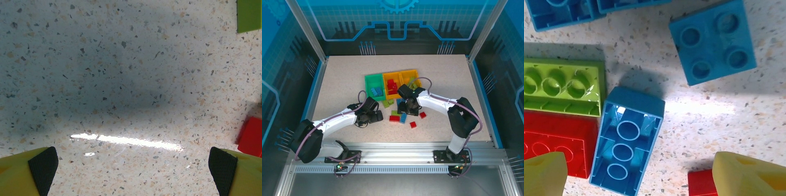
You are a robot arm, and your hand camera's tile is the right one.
> How far is it from the square blue brick located at (712, 41) over to the long red brick located at (539, 141)? Roughly is fine.
roughly 5 inches
> Would the square blue brick located at (712, 41) make it through a 3 inches-wide passage? Write 1 for yes and 0 for no.
1
